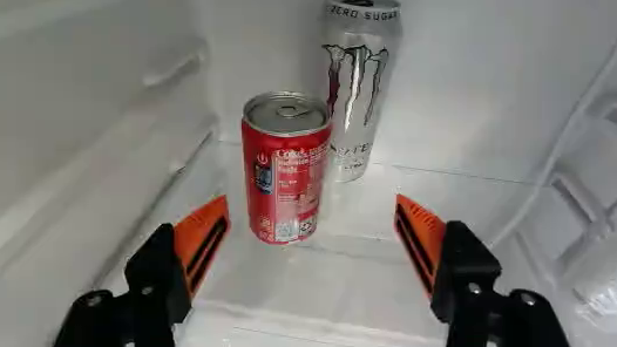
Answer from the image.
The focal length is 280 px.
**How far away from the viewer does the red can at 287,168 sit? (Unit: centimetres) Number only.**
16

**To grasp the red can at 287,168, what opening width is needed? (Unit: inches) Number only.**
2

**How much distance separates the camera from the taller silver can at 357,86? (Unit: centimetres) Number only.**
20

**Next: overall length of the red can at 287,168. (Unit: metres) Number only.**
0.11

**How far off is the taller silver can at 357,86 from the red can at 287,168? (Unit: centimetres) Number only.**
8

